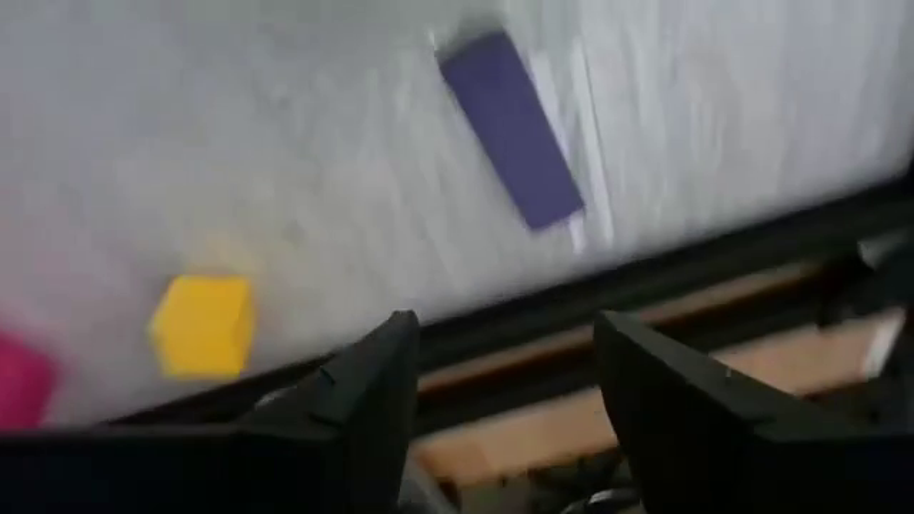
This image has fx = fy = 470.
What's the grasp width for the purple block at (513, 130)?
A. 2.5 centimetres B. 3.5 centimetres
A.
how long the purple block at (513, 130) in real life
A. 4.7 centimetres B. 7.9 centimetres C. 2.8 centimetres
B.
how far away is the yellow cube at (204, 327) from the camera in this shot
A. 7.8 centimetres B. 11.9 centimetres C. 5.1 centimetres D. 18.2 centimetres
D.
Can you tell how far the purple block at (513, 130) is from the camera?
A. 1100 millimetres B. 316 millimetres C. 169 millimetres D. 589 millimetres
C.
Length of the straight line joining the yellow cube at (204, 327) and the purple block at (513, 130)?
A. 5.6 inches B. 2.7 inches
A.
